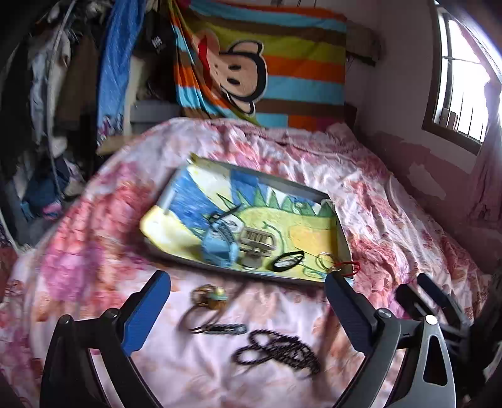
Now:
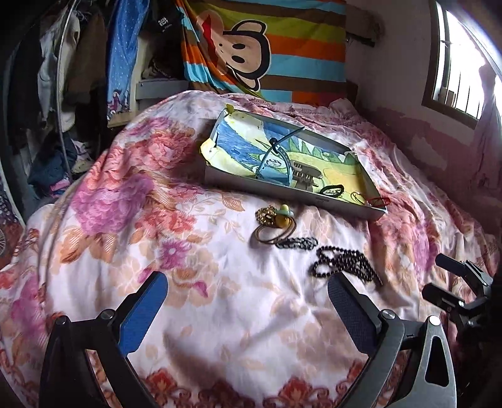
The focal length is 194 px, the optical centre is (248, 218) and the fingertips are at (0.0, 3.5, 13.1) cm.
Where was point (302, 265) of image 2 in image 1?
[225, 350]
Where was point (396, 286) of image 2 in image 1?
[332, 377]
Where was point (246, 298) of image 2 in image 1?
[162, 376]
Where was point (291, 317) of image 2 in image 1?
[197, 399]
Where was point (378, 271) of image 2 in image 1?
[321, 355]
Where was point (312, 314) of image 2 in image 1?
[219, 398]
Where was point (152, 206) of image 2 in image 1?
[96, 284]
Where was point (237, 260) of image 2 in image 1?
[159, 345]
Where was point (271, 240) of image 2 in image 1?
[196, 328]
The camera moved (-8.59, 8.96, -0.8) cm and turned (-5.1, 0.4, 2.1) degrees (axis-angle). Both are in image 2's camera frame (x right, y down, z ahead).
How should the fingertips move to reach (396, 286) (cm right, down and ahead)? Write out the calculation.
In image 1: (332, 377)
Lens distortion: too large to triangulate
Depth by eye ≈ 18.7 cm
Right of the camera ≈ 19.5 cm
Down from the camera ≈ 8.9 cm
Offset = (right, down, depth) − fingertips = (19.5, 8.9, 18.7) − (0.0, 3.5, 13.1) = (19.5, 5.4, 5.6) cm
Would the fingertips close on that exact spot? no
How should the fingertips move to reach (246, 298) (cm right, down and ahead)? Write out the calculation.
In image 1: (162, 376)
Lens distortion: too large to triangulate
Depth by eye ≈ 16.3 cm
Right of the camera ≈ -0.1 cm
Down from the camera ≈ 7.1 cm
Offset = (right, down, depth) − fingertips = (-0.1, 7.1, 16.3) − (0.0, 3.5, 13.1) = (-0.1, 3.6, 3.2) cm
Would the fingertips close on that exact spot? no
